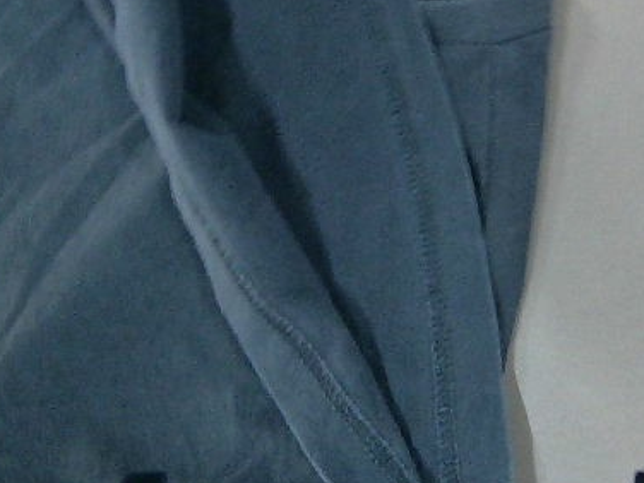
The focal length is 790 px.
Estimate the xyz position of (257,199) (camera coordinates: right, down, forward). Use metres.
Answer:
(-0.023, -0.015, 0.281)

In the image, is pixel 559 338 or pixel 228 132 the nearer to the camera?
pixel 559 338

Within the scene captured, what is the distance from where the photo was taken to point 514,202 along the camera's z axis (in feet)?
0.863

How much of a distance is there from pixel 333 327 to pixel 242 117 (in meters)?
0.084

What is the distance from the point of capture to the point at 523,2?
10.41 inches

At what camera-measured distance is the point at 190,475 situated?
0.946 ft

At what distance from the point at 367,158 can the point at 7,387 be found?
0.159 meters

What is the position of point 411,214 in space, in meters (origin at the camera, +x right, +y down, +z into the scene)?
(0.031, -0.009, 0.271)

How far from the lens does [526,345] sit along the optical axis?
260 mm

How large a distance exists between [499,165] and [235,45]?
0.107m

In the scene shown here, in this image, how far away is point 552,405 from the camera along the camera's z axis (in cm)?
25.7

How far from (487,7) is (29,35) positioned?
0.607 ft

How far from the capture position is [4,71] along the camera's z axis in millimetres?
325

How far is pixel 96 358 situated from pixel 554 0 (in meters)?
0.208

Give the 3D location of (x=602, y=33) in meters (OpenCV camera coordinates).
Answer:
(0.093, -0.069, 0.258)

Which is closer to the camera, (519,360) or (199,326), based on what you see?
(519,360)

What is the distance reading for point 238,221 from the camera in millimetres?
279

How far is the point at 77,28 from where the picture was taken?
0.319 m

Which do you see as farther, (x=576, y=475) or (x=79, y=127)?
(x=79, y=127)

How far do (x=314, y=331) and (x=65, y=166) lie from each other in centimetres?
12.3

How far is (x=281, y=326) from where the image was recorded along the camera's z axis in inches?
10.73
